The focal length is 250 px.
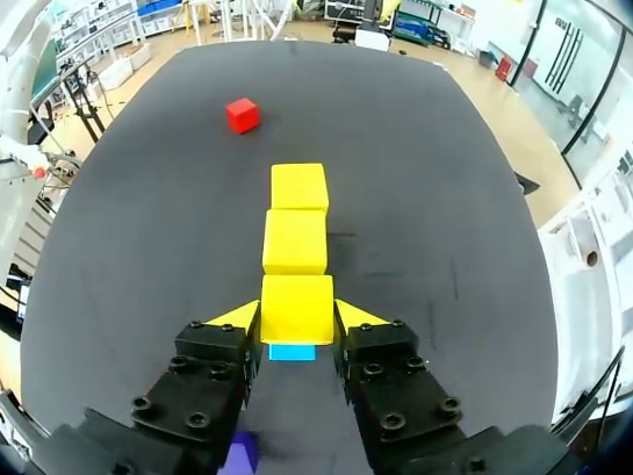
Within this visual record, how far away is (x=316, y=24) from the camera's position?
8.315 feet

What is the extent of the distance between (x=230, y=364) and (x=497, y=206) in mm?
334

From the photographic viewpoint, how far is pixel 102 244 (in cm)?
18.9

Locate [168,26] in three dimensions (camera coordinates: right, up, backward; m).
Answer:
(-2.456, 3.476, -2.351)

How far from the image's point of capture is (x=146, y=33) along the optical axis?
91.46 inches

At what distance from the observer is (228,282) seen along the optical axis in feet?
0.630

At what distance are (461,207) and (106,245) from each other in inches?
15.65

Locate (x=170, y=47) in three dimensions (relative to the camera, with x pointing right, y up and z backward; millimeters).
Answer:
(-1954, 2508, -2086)

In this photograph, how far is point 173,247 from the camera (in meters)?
0.199

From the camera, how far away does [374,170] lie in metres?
0.260

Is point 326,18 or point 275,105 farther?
point 326,18

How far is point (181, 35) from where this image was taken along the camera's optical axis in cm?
230.7

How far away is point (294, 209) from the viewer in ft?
0.411

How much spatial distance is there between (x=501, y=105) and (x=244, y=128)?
3309 millimetres

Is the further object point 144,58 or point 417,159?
point 144,58

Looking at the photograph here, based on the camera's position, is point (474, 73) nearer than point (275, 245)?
No

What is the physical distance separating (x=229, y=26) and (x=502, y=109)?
3.298 m

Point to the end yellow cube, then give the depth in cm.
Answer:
(296, 306), 11.3 cm
